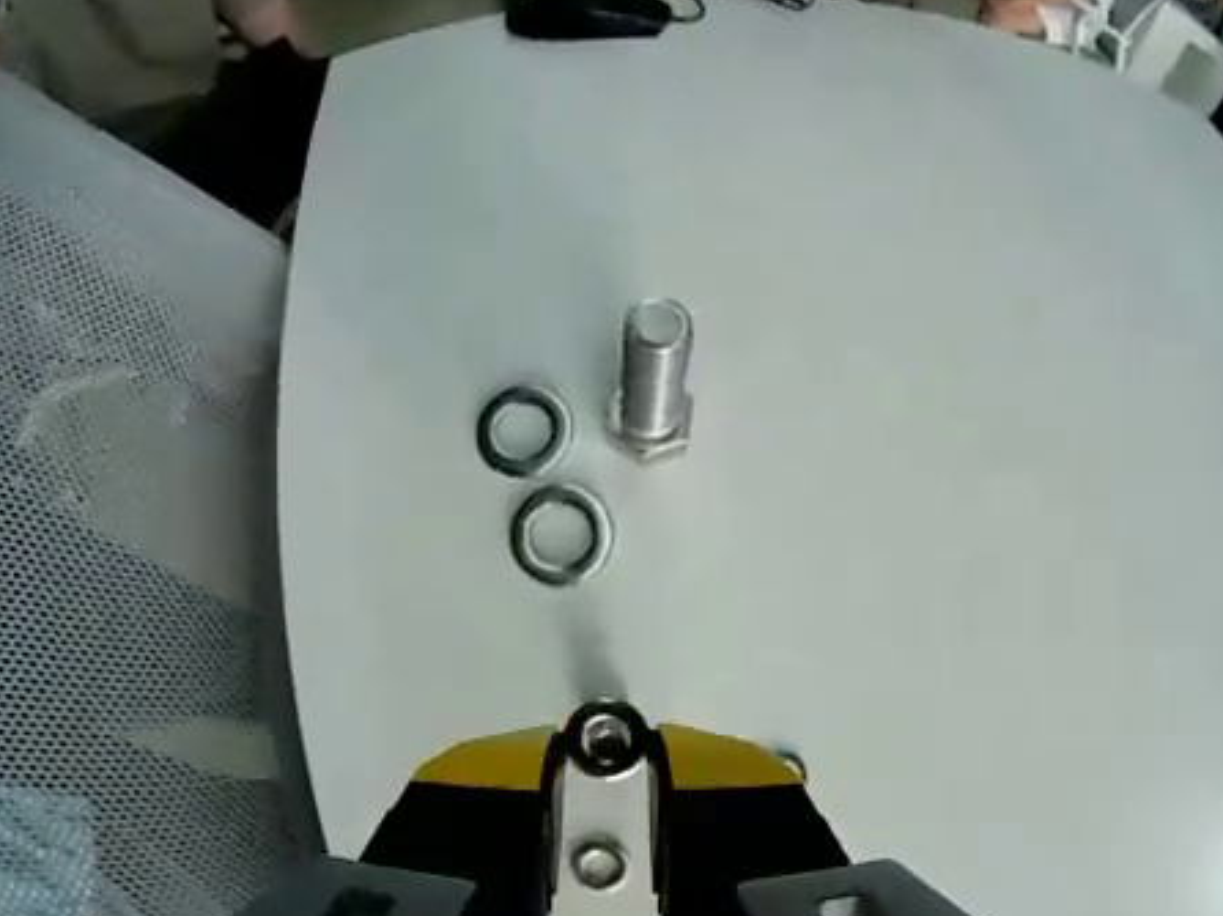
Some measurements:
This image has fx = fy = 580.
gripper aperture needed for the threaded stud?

That'd be about 0.8 inches.

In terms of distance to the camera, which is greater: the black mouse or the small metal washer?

The black mouse, I'd say.

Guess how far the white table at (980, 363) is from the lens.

Somewhere near 8.6 inches.

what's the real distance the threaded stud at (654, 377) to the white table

They're about 6.8 inches apart.

